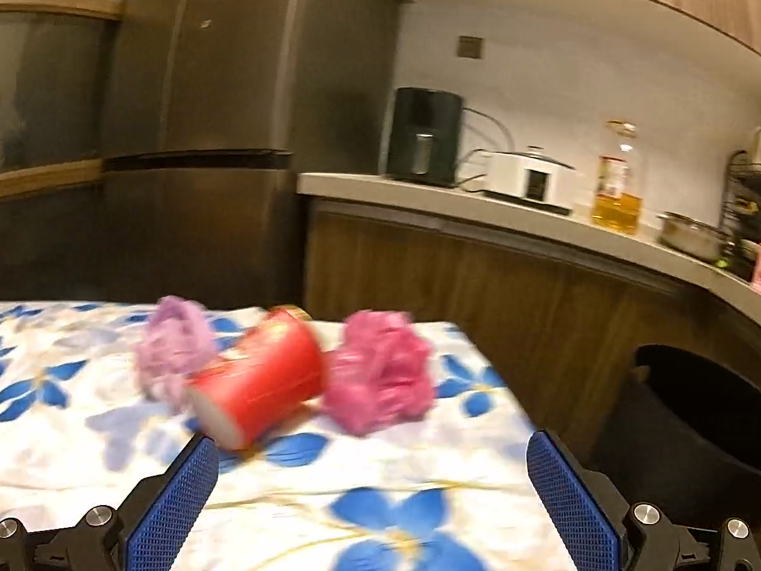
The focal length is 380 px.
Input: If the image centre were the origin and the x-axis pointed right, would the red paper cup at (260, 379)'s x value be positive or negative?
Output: negative
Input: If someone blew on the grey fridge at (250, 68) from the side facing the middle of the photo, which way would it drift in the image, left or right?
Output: left
